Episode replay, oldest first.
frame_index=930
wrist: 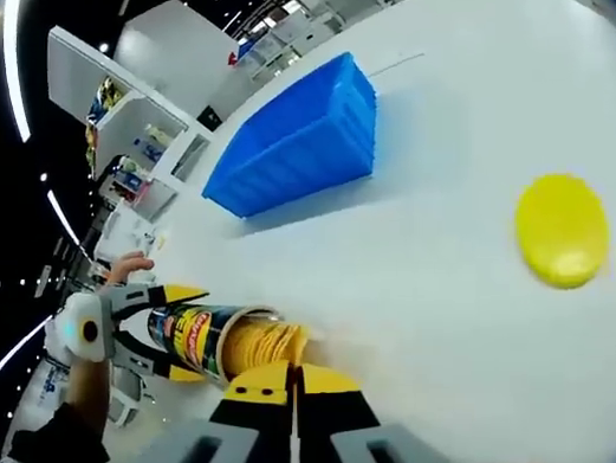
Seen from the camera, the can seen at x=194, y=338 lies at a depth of 16.3cm.
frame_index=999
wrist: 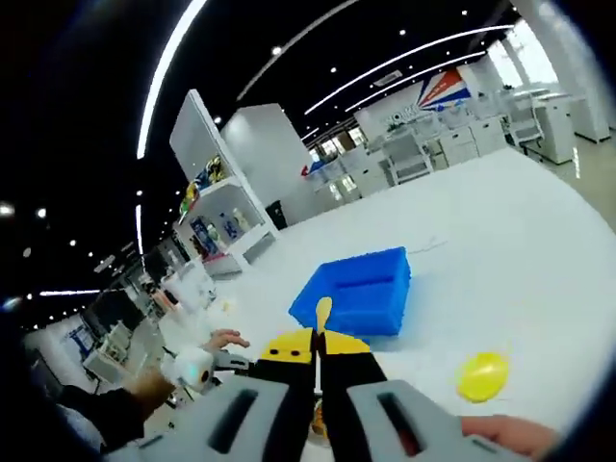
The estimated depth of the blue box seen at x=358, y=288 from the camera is 47.1cm.
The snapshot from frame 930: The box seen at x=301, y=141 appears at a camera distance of 21.3cm.
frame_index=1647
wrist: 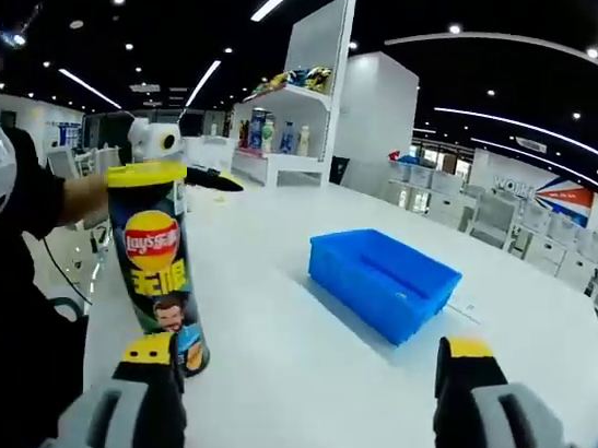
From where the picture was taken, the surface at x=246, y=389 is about 19.1cm away.
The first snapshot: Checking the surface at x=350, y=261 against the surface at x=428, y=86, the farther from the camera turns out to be the surface at x=428, y=86.
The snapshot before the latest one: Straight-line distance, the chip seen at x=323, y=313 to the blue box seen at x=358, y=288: 36.9cm.
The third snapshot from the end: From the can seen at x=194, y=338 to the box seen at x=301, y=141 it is 18.8cm.
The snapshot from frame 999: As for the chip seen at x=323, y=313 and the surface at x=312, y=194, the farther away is the surface at x=312, y=194.
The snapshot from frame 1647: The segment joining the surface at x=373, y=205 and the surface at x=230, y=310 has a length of 88.3cm.
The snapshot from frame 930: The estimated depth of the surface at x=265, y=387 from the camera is 7.5cm.
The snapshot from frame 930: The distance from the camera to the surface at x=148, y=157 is 121.9cm.
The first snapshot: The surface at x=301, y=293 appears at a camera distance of 21.2cm.
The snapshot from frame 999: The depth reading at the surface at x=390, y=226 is 66.3cm.
